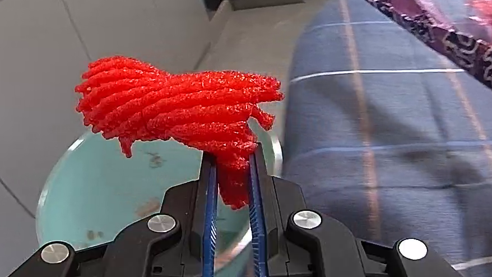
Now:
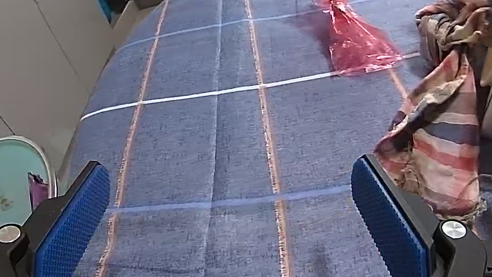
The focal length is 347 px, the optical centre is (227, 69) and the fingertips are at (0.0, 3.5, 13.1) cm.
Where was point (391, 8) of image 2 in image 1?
out of view
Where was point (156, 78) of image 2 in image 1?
[362, 54]
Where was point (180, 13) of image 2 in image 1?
[360, 8]
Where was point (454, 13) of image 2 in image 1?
out of view
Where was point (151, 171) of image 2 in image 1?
[385, 121]
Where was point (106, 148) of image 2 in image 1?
[334, 104]
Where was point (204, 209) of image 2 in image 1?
[439, 147]
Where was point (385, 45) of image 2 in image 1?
out of view
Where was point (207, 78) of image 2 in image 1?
[405, 59]
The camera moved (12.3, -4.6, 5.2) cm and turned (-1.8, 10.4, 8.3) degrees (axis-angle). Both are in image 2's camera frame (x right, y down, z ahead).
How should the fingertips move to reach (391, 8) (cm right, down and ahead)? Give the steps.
Match in image 1: out of view, so can't triangulate
Depth ~ 28.3 cm
Right of the camera ~ 14.8 cm
Down from the camera ~ -5.5 cm
From the fingertips = (right, down, depth) - fingertips = (14.8, -5.5, 28.3) - (0.0, 3.5, 13.1) = (14.8, -9.0, 15.2) cm
Is that point where the fingertips would close? no
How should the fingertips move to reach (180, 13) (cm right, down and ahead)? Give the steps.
Match in image 1: (360, 8)
Lens distortion: too large to triangulate
Depth ~ 35.9 cm
Right of the camera = (x - centre x) * depth / focal length = (180 - 227) * 35.9 / 347 = -4.9 cm
Down from the camera = (y - centre y) * depth / focal length = (13 - 69) * 35.9 / 347 = -5.8 cm
From the fingertips = (right, down, depth) - fingertips = (-4.9, -5.8, 35.9) - (0.0, 3.5, 13.1) = (-4.9, -9.3, 22.8) cm
Is that point where the fingertips would close? no
